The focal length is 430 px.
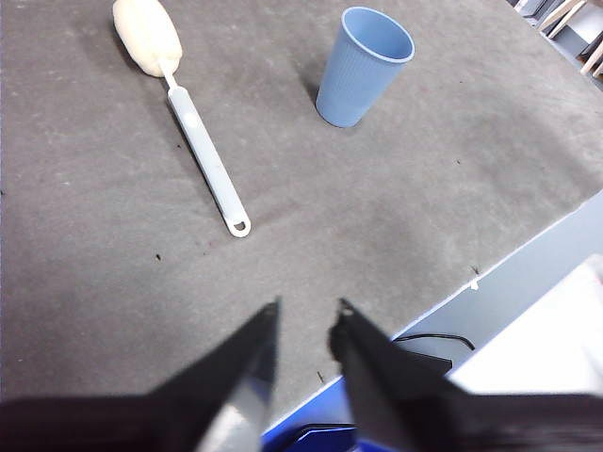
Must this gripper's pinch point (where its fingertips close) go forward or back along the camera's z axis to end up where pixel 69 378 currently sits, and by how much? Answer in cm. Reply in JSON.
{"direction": "forward", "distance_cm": 14.2}

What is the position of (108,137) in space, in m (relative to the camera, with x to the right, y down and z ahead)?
(-0.178, -0.079, 0.382)

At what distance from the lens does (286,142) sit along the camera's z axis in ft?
1.507

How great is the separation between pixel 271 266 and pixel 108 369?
145mm

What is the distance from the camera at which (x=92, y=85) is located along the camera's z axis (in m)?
0.409

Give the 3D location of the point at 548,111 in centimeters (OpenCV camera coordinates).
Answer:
(40.1, -19.3, 71.8)

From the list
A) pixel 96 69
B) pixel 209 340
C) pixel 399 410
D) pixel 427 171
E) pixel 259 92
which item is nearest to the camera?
pixel 399 410

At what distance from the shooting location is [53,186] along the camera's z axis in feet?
1.114

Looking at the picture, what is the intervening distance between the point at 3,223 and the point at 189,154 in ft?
0.519

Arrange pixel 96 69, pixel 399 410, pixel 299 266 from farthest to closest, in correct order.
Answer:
pixel 96 69, pixel 299 266, pixel 399 410

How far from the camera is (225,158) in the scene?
0.418 m

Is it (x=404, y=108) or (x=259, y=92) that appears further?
(x=404, y=108)

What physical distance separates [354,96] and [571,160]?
0.406 m

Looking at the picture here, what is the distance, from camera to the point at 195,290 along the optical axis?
33.5 centimetres

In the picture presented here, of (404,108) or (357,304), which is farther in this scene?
(404,108)

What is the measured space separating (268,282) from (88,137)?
203 millimetres

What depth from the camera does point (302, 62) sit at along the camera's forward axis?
0.548 metres

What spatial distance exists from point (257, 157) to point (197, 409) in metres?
0.384

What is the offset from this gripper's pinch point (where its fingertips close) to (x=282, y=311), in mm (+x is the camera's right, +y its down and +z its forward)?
(-22, 43, 219)

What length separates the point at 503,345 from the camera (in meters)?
0.427

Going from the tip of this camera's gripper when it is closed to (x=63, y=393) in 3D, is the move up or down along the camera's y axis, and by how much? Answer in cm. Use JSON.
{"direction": "down", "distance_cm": 7.8}

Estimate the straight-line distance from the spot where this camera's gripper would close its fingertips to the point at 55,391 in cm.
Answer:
22.2

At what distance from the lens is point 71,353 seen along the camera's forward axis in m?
0.282

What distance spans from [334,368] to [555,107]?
0.646 metres

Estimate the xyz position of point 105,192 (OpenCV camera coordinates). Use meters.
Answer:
(-0.167, -0.028, 0.353)

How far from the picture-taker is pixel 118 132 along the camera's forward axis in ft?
1.278

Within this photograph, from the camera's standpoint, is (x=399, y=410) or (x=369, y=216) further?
(x=369, y=216)
